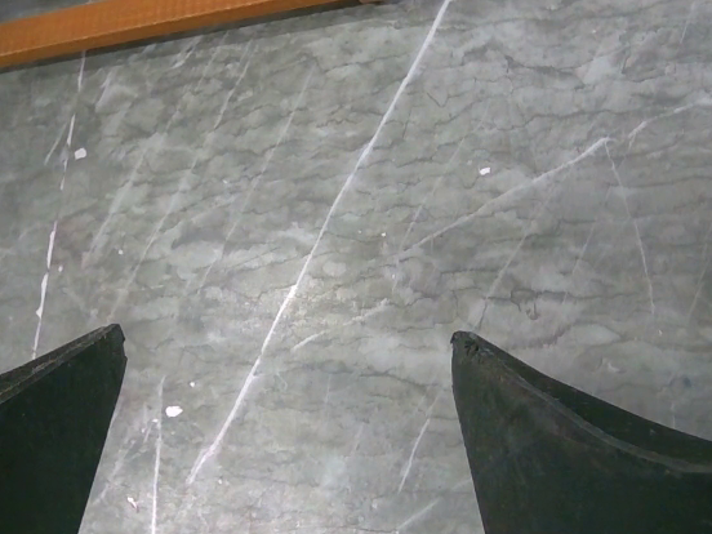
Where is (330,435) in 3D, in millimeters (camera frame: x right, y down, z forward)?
(-11, 70, 232)

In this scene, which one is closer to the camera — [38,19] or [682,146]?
[682,146]

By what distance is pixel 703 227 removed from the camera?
8.46 inches

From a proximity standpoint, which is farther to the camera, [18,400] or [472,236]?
[472,236]

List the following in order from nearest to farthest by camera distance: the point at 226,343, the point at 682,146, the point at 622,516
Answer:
the point at 622,516 < the point at 682,146 < the point at 226,343

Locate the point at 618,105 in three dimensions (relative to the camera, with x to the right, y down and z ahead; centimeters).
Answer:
(10.1, -6.3, 22.7)

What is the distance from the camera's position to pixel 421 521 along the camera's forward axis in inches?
8.67

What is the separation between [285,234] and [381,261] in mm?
45

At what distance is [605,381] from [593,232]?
0.183 ft

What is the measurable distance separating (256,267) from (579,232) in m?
0.134

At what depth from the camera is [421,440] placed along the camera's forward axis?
22.5 centimetres

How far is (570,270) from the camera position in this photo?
0.222 meters

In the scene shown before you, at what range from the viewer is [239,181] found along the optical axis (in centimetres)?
25.8

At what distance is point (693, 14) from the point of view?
22.6 cm

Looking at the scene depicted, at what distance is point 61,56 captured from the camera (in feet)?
0.958

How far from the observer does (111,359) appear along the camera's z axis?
13.6cm

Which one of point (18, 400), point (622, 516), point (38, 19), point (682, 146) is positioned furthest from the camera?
point (38, 19)

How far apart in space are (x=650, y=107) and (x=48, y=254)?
282 mm

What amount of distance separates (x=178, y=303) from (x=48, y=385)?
15.5 centimetres

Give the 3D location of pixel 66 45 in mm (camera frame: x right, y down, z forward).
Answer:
(-144, -110, 266)

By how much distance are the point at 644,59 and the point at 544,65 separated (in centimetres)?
3.6

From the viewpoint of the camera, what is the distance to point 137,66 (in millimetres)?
280
